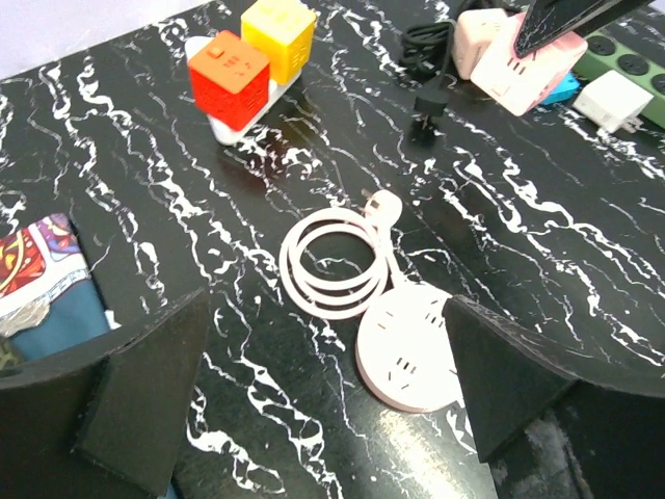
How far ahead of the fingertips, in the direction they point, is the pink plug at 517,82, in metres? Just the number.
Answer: 0.249
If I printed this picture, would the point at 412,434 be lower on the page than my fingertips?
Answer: yes
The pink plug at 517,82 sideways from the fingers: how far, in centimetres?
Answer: right 15.6
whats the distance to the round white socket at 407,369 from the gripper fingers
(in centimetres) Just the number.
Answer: 18.9
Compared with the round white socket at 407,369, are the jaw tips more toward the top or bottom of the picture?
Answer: top
